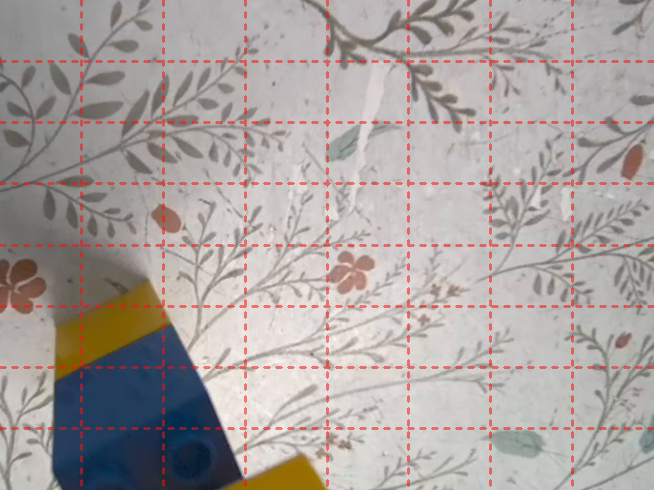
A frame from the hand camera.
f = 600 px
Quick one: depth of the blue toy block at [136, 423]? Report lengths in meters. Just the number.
0.106
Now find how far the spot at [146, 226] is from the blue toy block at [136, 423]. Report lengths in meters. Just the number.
0.076
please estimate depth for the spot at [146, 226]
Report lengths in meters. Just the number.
0.169
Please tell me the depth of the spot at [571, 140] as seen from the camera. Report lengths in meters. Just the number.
0.224
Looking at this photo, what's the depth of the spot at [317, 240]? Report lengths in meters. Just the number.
0.193
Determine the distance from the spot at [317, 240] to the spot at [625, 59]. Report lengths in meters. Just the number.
0.112
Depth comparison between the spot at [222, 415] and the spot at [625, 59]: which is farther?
spot at [625, 59]
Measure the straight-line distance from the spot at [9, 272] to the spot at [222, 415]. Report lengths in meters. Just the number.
0.080
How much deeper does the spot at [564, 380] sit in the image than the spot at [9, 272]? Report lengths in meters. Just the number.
0.090
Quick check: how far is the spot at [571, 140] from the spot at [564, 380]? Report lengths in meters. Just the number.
0.081
